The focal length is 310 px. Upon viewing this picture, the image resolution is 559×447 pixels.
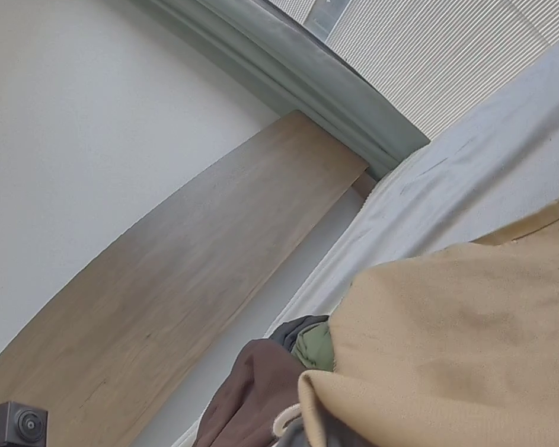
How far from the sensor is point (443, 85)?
3.017ft

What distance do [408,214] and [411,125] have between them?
2.050 ft

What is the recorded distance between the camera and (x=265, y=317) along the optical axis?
842 millimetres

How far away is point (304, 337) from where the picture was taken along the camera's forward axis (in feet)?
1.06

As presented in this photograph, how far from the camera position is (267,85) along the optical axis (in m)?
1.25

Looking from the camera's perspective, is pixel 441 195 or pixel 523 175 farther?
pixel 441 195

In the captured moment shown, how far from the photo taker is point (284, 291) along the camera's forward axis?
2.946 feet

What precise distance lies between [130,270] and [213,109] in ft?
2.35

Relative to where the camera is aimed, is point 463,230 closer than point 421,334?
No

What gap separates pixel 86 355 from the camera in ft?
2.16

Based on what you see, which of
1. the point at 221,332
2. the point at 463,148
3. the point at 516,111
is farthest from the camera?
the point at 221,332

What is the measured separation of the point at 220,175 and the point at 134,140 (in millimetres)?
332

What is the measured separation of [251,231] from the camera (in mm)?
949

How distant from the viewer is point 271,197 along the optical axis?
1.03 meters

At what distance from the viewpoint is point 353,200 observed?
45.13 inches

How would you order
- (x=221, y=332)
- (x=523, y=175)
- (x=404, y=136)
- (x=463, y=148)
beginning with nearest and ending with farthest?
(x=523, y=175) < (x=463, y=148) < (x=221, y=332) < (x=404, y=136)

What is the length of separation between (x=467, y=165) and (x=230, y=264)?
66.0 centimetres

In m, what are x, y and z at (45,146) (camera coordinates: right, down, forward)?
(-0.782, -0.270, 0.897)

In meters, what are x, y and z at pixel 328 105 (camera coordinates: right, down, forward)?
(0.181, -0.458, 1.144)

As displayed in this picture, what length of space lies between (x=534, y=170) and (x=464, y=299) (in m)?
0.21

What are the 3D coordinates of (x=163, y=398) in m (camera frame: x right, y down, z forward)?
(-0.294, 0.413, 0.655)

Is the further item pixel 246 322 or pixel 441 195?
pixel 246 322

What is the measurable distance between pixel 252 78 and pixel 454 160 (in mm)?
999
